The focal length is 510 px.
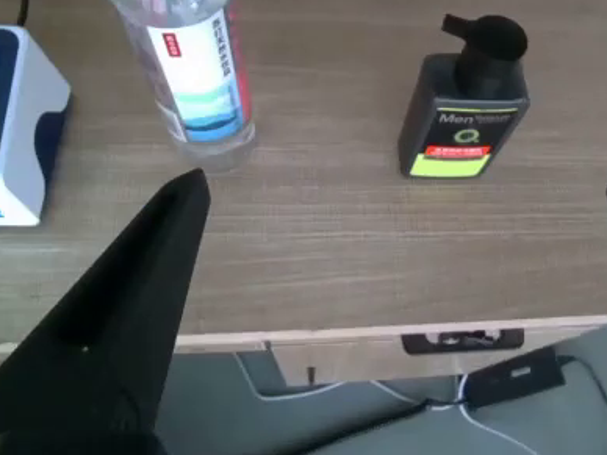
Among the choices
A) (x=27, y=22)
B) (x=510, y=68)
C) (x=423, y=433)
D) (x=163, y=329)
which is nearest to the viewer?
(x=163, y=329)

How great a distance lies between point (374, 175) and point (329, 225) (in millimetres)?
54

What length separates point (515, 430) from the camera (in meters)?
1.035

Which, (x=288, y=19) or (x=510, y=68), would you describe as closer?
(x=510, y=68)

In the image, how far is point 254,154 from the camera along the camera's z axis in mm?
387

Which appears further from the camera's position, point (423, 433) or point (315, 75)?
point (423, 433)

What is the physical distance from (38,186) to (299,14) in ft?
0.809

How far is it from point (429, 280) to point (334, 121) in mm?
145

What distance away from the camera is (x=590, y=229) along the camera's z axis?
36.8cm

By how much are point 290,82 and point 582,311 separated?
0.283 m

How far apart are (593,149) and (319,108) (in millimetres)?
228

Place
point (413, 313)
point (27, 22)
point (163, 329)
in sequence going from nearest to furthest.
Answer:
point (163, 329) < point (413, 313) < point (27, 22)

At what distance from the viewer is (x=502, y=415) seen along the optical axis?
104.6 cm

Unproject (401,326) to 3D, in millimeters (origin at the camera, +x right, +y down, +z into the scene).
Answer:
(66, 66, 340)

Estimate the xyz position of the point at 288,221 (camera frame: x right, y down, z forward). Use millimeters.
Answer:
(-9, -5, 366)

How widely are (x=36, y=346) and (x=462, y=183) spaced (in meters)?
0.346

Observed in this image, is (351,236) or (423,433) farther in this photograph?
(423,433)

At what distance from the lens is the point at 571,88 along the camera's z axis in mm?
417

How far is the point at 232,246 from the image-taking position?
0.359m

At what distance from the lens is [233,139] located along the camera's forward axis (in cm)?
34.0

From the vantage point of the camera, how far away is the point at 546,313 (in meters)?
0.344

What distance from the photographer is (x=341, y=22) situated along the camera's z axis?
0.437 m

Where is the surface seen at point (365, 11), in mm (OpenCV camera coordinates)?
(55, -192, 443)
